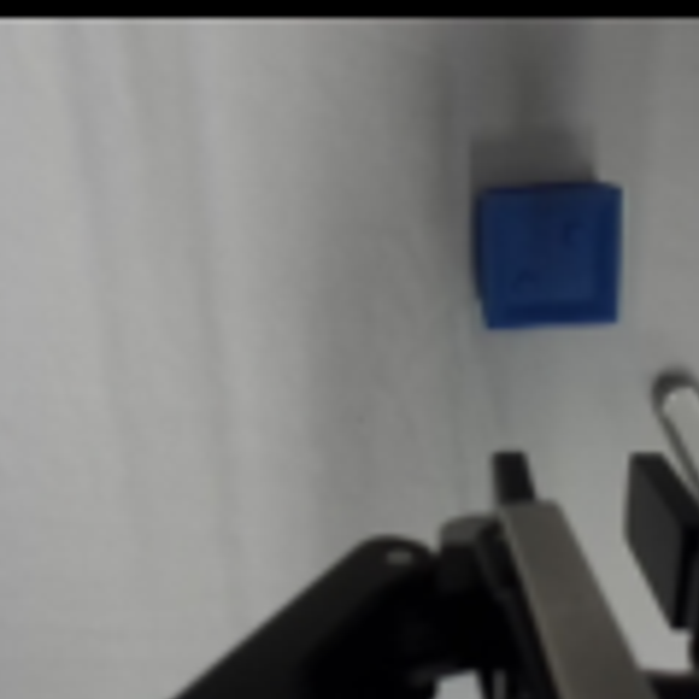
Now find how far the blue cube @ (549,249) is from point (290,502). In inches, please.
roughly 7.6 inches

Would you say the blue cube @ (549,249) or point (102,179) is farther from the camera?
point (102,179)

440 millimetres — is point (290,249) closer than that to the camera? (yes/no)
yes

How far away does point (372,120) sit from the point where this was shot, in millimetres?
roughly 330 millimetres

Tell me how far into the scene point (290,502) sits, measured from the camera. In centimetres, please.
roughly 38.3 centimetres

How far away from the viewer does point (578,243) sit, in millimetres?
roughly 285 millimetres

